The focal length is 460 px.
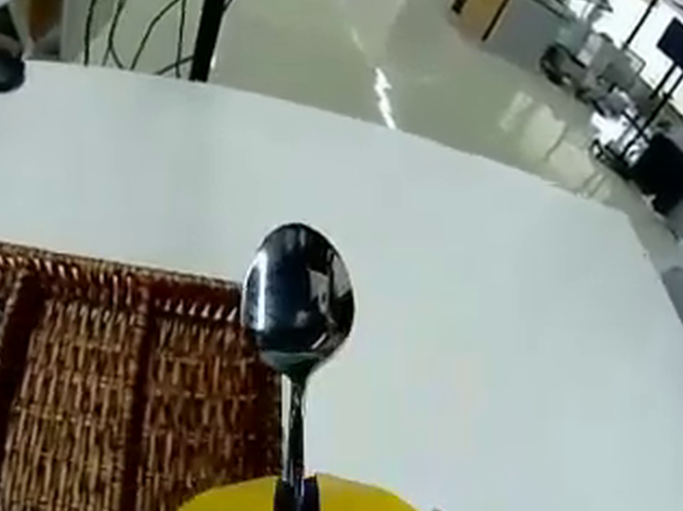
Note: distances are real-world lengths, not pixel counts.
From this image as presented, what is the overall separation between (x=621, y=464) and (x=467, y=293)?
25.3cm

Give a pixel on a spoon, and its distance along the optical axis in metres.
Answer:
(295,310), 0.130 metres

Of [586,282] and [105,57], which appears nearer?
[586,282]

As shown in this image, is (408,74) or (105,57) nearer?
(105,57)

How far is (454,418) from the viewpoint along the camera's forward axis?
338mm

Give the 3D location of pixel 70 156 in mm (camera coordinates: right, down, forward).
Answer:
(-250, -96, 366)

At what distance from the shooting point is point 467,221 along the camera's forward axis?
0.517m

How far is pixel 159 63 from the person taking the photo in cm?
205.4

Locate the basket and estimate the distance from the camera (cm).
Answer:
(92, 418), 23.1 cm

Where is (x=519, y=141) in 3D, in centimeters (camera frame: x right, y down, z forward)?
(132.4, -83.9, 313.0)

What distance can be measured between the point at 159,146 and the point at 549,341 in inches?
17.52

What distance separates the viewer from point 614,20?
4433mm

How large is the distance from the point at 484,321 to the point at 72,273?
0.355m

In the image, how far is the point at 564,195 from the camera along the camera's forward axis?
0.684 meters

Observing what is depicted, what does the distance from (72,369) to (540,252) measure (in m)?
0.523

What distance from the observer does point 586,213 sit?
0.688 m

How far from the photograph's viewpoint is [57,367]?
0.242 m

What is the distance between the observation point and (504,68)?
428.6 cm

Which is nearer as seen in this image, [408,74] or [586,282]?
[586,282]
